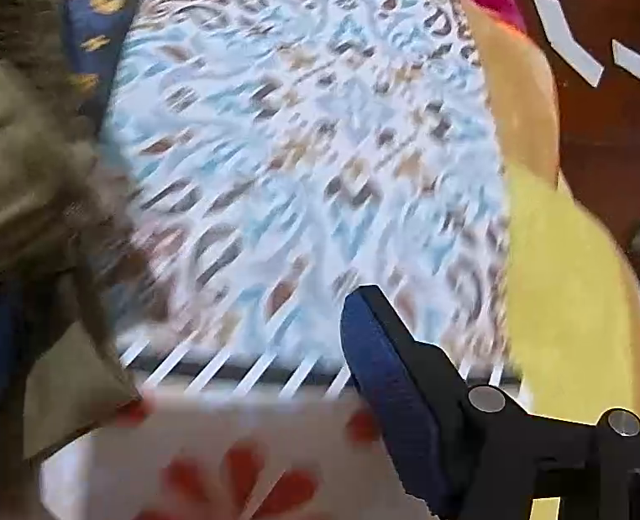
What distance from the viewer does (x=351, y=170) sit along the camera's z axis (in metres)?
0.14

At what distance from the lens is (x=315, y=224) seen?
135 mm

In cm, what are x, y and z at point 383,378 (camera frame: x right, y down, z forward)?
(1.3, 2.3, 9.9)

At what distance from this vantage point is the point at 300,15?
0.17 meters

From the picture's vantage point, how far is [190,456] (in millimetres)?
103

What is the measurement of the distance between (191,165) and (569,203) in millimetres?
123

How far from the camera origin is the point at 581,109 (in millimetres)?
884

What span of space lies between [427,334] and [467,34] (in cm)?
12.0

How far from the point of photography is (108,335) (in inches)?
4.30

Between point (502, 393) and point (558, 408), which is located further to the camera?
point (558, 408)

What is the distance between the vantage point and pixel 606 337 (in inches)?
5.85

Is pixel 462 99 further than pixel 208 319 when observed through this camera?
Yes

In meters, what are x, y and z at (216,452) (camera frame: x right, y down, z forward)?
(-0.020, 0.042, 0.105)

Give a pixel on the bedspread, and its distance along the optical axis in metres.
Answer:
(306,111), 0.148 metres

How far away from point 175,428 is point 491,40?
196 mm

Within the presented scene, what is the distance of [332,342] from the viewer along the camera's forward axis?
0.404ft

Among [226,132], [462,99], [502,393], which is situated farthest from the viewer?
[462,99]

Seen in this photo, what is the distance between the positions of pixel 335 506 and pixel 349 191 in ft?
0.26
